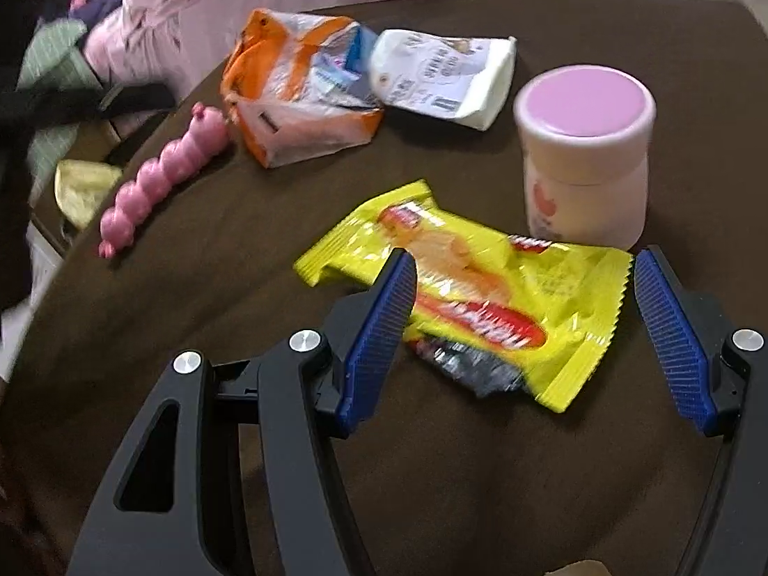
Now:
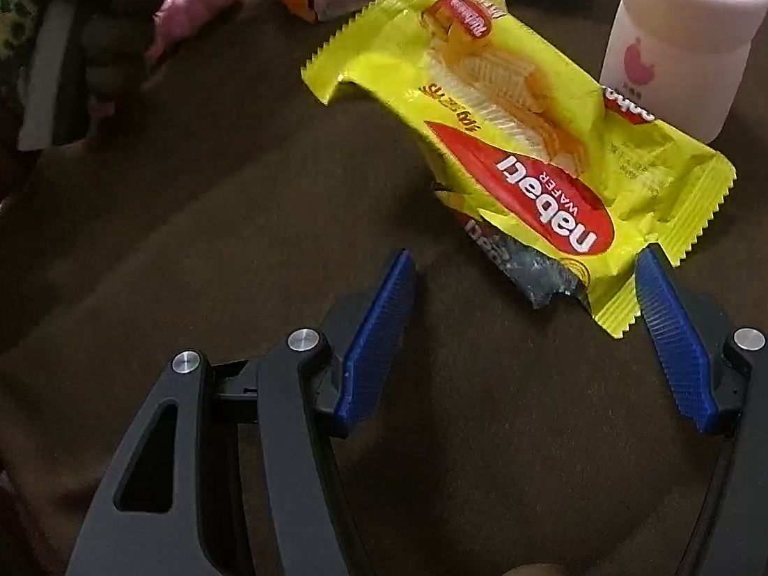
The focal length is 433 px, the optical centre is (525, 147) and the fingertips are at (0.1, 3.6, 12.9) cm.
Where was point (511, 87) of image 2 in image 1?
[441, 254]
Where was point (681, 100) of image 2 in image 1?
[586, 222]
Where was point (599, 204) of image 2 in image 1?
[531, 320]
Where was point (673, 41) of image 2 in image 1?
[566, 181]
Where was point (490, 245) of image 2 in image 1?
[436, 354]
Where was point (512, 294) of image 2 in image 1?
[455, 390]
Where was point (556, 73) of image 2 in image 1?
[471, 235]
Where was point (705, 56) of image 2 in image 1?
[599, 185]
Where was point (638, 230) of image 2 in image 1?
[568, 330]
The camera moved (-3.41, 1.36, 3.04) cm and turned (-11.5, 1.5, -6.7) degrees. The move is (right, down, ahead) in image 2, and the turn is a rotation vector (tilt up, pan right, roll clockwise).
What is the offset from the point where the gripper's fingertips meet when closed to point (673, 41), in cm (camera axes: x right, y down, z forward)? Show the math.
Same point in image 1: (566, 181)
Lens distortion: too large to triangulate
Depth: about 12.1 cm
Right of the camera: about 4.4 cm
Down from the camera: about -3.2 cm
Offset = (right, down, depth) - fingertips = (4.4, -3.2, 12.1) - (0.1, 3.6, 12.9) = (4.3, -6.8, -0.8) cm
Between the fingers? no
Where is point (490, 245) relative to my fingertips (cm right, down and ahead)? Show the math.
Same point in image 1: (436, 354)
Lens distortion: too large to triangulate
Depth: about 11.9 cm
Right of the camera = (x - centre x) * depth / focal length = (490 - 525) * 11.9 / 433 = -1.0 cm
Down from the camera = (y - centre y) * depth / focal length = (245 - 147) * 11.9 / 433 = 2.7 cm
Offset = (right, down, depth) - fingertips = (-1.0, 2.7, 11.9) - (0.1, 3.6, 12.9) = (-1.1, -0.9, -1.0) cm
Between the fingers? maybe
